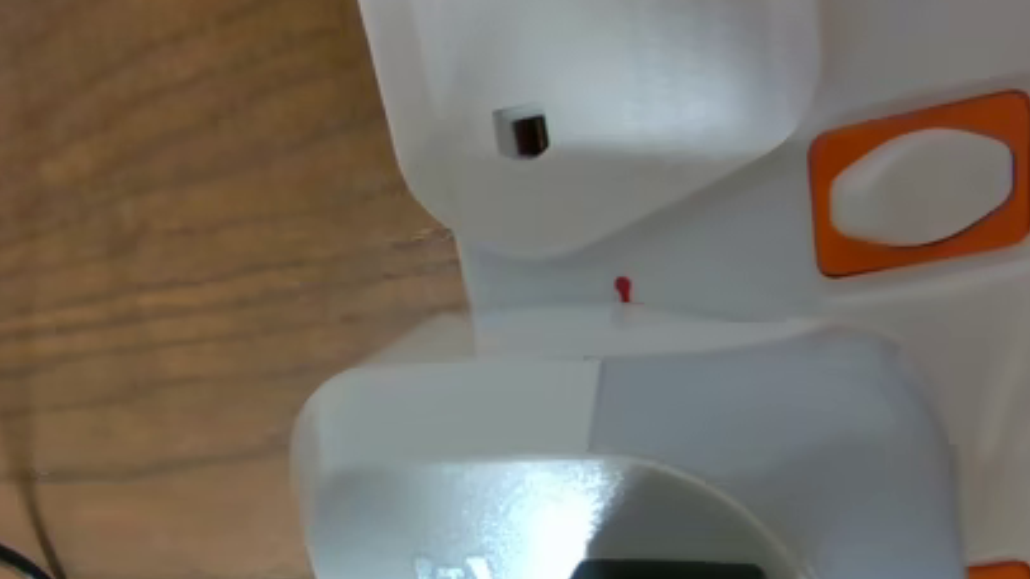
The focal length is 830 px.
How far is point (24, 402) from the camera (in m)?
0.196
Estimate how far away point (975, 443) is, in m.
0.092
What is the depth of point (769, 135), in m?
0.083
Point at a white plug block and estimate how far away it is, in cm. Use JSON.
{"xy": [594, 79], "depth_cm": 8.8}
